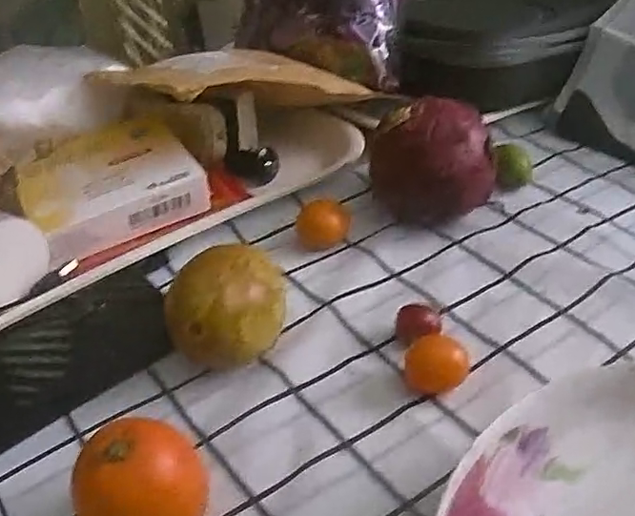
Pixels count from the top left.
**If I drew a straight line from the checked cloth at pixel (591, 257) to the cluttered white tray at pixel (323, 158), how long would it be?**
19.3 cm

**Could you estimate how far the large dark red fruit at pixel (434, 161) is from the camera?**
38.6 cm

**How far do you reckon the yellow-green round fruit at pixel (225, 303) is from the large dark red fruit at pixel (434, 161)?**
15.1 cm

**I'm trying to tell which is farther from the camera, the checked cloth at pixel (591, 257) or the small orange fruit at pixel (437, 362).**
The checked cloth

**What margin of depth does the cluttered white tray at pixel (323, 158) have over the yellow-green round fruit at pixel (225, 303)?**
18.2 cm

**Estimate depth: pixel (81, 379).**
32.4 cm

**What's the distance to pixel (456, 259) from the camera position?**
39.0 cm

